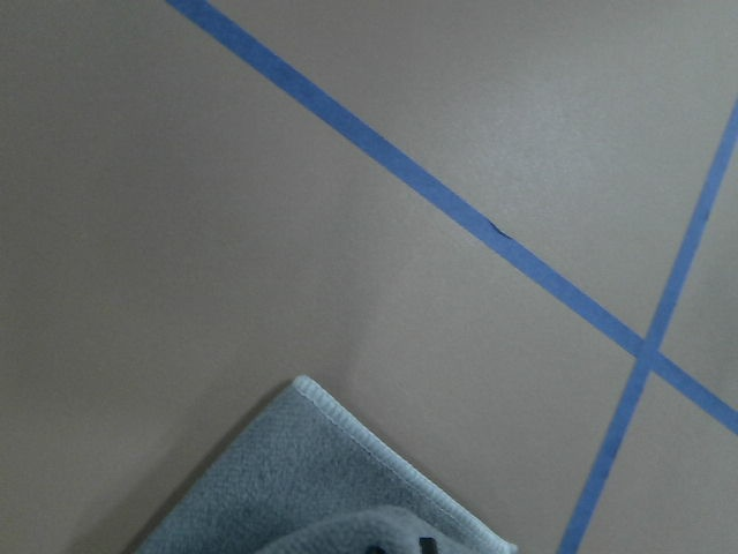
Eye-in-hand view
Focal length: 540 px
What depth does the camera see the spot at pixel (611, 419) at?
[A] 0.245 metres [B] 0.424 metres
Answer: [A]
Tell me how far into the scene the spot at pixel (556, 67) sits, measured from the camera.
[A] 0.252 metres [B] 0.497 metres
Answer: [A]
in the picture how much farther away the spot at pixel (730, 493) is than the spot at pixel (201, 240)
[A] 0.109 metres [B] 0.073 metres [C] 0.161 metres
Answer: [B]
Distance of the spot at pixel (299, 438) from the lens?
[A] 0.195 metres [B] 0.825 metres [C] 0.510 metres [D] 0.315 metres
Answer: [A]
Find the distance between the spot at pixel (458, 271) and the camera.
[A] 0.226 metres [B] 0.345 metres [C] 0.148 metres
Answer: [A]
